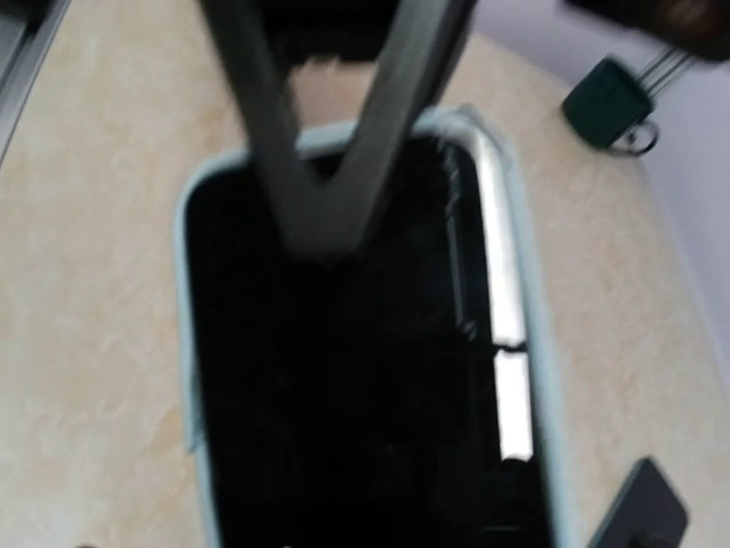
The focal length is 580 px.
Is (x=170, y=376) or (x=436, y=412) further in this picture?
(x=170, y=376)

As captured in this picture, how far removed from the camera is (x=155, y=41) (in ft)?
1.25

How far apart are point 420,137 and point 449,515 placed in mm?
76

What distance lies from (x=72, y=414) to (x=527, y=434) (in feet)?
0.69

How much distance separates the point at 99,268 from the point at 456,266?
0.23 m

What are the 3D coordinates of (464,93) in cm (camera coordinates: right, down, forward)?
(10.9, -18.7, 58.0)

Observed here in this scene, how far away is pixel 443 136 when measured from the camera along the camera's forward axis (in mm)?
118

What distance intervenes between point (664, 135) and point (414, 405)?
0.83 metres

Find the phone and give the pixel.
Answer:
[343, 378]

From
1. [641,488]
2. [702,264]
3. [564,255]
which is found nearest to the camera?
[641,488]

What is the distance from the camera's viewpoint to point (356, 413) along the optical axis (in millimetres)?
113

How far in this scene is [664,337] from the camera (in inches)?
21.91

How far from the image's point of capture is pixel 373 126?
11.1 cm

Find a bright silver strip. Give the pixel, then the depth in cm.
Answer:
[514, 394], 11.0 cm

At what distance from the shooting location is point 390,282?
116mm

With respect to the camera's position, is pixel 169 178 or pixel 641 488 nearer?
pixel 169 178

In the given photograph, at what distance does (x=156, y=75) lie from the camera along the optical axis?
1.205 feet

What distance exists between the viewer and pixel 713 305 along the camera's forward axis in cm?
65.8

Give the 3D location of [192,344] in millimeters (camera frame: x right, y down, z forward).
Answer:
(-35, 14, 118)
